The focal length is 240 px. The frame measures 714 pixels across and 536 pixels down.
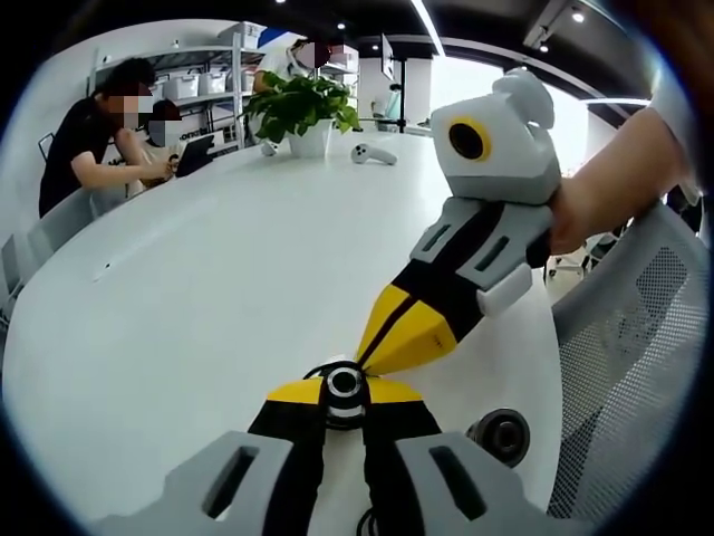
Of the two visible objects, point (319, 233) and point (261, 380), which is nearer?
point (261, 380)

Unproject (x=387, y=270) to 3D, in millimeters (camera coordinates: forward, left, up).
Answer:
(234, -32, 2)

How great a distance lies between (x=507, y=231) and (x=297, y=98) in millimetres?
655

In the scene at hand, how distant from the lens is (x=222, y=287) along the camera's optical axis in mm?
212

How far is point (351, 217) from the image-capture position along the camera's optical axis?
0.328 meters

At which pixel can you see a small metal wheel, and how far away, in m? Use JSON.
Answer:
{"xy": [343, 386], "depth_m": 0.121}

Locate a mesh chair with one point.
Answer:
[636,336]

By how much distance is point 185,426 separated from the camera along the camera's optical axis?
0.338 ft

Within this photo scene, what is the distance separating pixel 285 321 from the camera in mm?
182

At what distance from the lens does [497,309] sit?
0.097m

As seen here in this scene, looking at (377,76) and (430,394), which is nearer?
(430,394)

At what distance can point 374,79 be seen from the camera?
12.120 ft

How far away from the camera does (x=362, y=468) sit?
9.8 centimetres

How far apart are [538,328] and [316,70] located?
144.37 inches

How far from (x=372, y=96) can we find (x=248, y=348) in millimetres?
5260

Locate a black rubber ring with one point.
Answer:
(317,371)

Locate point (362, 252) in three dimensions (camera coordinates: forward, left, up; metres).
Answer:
(0.258, -0.008, 0.022)

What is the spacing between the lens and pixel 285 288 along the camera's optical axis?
0.212 m

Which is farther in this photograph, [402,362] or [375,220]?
[375,220]

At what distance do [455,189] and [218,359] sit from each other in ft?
0.696
